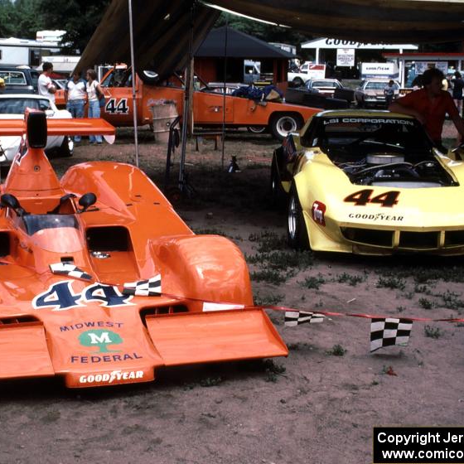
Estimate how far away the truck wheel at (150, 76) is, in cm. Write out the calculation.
Endpoints: (139, 75), (159, 77)
Actual size: about 32.9 cm
Size in the image = sqrt((159 - 139)^2 + (77 - 75)^2) = 20 px
Focal length: about 810 px
Distance from the camera = focal length * actual size / size in the image = 810 * 32.9 / 20 = 1332.5 cm
